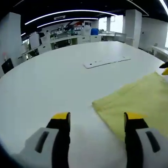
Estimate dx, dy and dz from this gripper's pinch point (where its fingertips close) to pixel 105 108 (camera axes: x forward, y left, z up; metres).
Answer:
(0.048, -0.033, -0.012)

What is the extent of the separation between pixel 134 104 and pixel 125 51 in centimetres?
52.2

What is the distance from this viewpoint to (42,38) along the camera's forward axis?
1567mm

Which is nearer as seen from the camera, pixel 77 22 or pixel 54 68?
pixel 54 68

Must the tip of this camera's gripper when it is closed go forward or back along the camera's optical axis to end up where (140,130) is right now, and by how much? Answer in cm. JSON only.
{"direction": "back", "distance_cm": 7.4}

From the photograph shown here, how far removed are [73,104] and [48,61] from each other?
41.6cm

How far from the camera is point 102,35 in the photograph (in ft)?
6.855

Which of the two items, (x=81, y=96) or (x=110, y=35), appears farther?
(x=110, y=35)

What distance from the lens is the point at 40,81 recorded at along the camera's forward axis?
0.294 m

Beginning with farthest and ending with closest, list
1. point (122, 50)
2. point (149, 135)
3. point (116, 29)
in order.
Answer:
point (116, 29) > point (122, 50) > point (149, 135)

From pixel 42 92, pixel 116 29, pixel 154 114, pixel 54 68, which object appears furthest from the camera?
pixel 116 29

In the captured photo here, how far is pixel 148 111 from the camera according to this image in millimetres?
131

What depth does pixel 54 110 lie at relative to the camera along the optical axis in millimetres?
185

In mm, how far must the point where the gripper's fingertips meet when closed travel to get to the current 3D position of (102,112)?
51

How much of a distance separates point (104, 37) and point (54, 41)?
2.099 m

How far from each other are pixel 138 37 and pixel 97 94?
484.1cm

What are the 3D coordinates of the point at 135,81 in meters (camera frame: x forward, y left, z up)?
(0.229, -0.192, 0.008)

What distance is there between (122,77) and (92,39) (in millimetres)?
2253

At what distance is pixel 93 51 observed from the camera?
0.516 metres

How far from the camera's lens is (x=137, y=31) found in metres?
2.572

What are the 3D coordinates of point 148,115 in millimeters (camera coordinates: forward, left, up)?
(122, -162, -85)

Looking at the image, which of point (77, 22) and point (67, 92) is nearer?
point (67, 92)

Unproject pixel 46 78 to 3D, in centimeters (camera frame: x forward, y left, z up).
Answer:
(30.9, 17.5, 2.5)

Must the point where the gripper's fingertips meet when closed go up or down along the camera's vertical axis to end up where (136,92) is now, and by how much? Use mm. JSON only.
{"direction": "up", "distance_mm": 22}

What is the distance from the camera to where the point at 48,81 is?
289 millimetres

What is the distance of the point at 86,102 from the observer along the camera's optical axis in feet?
0.641

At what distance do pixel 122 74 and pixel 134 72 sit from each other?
7.3cm
